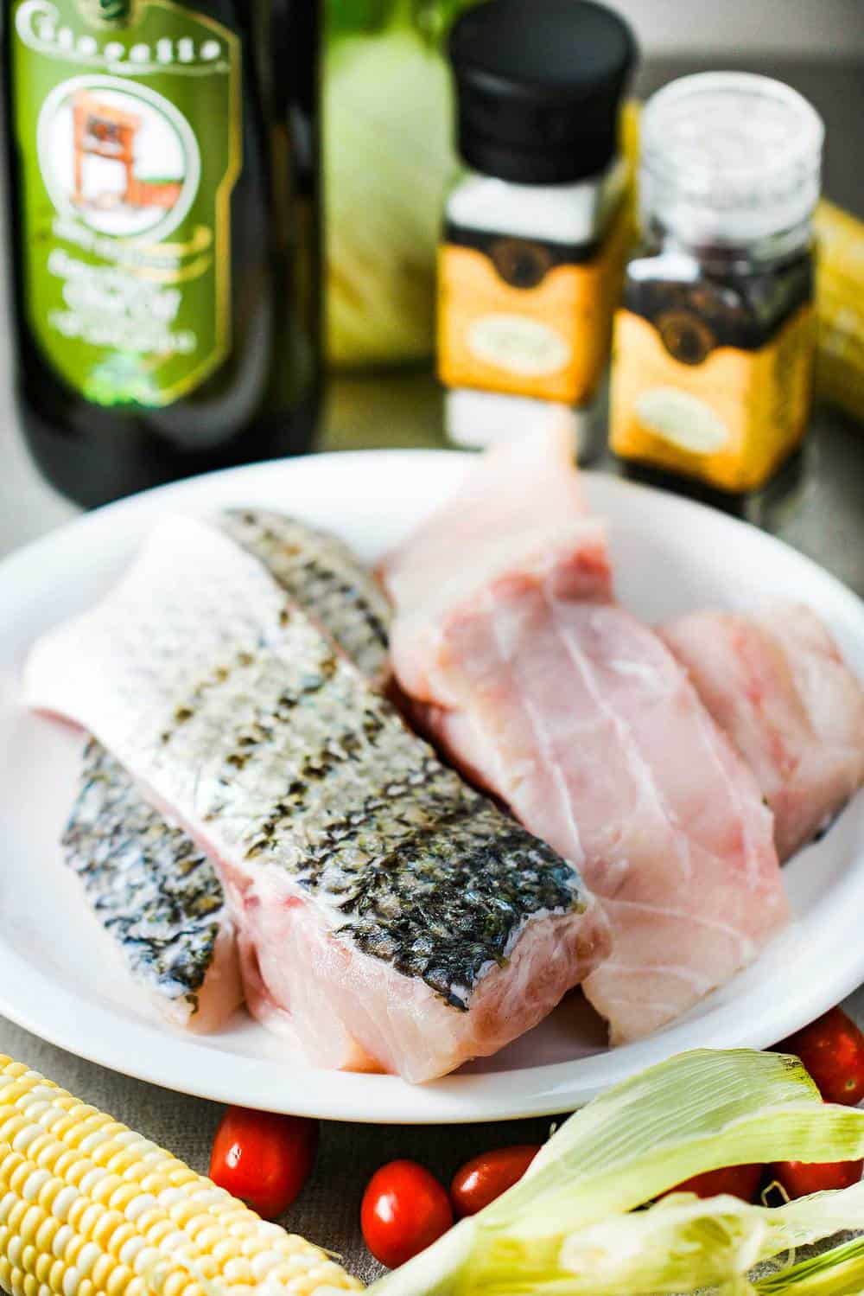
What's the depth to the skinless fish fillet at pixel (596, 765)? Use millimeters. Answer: 692 millimeters
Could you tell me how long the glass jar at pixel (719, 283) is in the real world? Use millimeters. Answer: 112 millimeters
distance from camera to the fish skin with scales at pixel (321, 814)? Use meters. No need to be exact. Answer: 0.66 meters
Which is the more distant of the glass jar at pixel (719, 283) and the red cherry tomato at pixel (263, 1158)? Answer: The glass jar
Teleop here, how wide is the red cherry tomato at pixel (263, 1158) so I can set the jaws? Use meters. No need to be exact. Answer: 0.02 meters
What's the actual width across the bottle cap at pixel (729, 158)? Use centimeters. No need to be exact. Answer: 5 centimeters
